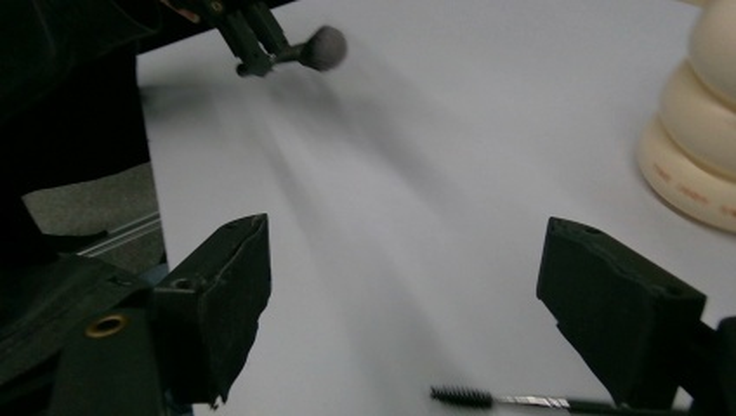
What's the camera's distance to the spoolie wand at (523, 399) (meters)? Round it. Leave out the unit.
0.16
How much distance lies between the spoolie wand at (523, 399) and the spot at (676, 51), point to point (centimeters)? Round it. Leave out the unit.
31
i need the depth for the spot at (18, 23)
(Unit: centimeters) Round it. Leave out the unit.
28
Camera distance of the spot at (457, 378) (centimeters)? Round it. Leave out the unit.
17
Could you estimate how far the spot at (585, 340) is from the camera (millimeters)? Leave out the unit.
81
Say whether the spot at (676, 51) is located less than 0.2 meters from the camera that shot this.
No.
